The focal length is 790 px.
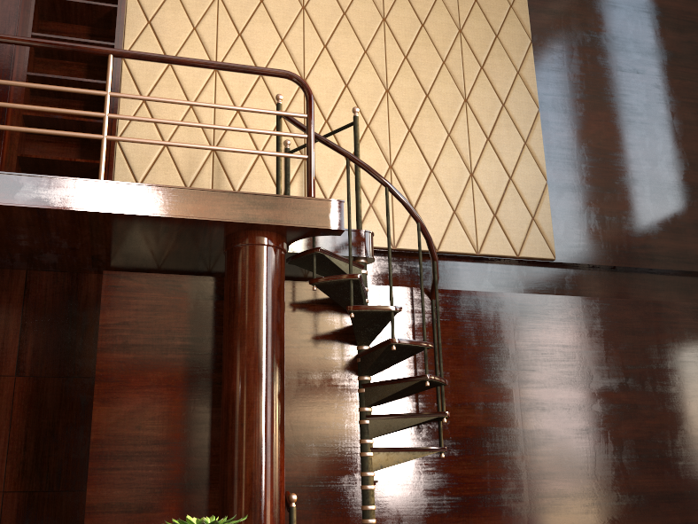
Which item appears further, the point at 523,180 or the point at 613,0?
the point at 613,0

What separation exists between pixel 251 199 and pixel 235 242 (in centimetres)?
24

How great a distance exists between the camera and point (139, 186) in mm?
3749

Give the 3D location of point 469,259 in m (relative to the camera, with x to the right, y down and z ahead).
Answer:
(0.83, -0.02, 5.45)

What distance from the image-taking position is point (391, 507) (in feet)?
13.6

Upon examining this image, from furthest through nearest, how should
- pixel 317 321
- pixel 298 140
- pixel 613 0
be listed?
1. pixel 613 0
2. pixel 298 140
3. pixel 317 321

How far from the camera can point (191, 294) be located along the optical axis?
4164 mm

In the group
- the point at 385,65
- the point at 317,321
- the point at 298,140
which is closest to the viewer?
the point at 317,321

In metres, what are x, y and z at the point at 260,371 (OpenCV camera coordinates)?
(-0.42, 0.52, 3.76)

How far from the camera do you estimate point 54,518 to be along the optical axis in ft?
13.7

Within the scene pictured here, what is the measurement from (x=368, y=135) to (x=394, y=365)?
1779mm

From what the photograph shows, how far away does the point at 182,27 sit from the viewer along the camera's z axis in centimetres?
523

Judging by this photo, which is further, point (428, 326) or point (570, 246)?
point (570, 246)

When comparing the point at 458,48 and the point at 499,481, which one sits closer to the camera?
the point at 499,481

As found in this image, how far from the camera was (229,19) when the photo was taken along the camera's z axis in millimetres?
5361

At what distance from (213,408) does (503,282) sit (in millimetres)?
2361

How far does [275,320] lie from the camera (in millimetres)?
3872

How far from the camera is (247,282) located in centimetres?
388

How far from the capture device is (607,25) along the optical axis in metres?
6.36

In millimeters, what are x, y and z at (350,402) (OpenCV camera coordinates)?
(7, 756, 4234)

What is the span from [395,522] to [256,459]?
94 centimetres

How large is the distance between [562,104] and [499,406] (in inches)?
104

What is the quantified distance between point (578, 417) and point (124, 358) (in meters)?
2.58
